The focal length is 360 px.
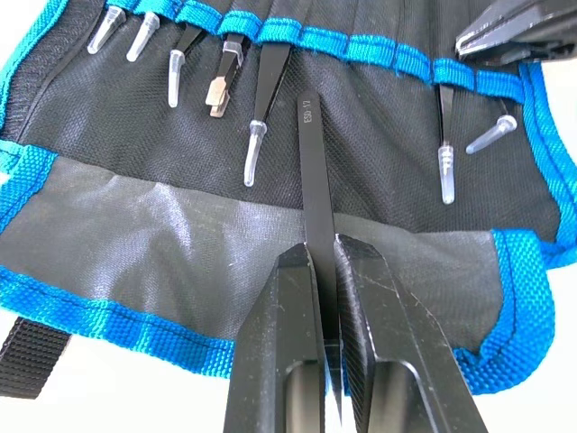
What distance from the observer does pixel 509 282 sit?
4.19 inches

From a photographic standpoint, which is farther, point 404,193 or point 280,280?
point 404,193

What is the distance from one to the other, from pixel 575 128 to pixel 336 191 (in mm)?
105

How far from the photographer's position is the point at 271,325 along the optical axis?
0.209 ft

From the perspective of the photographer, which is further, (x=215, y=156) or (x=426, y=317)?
(x=215, y=156)

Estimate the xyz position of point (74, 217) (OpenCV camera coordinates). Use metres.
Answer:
(-0.066, 0.001, 0.108)

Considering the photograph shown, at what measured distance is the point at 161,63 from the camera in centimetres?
13.6

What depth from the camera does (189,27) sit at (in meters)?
0.142

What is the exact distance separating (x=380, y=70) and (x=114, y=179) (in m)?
0.108

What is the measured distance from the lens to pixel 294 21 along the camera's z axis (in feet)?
0.468

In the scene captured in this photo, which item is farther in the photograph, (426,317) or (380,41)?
(380,41)

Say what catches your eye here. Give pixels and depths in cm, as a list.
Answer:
- slim black tweezer [315, 172]: 11.4 cm

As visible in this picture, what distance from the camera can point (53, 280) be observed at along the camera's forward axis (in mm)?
99

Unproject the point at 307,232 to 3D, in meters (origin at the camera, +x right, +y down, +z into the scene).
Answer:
(0.005, 0.004, 0.095)

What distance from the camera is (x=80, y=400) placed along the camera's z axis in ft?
0.312

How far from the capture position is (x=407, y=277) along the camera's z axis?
107 millimetres

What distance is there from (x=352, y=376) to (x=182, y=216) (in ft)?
0.233

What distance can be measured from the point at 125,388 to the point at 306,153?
0.088m
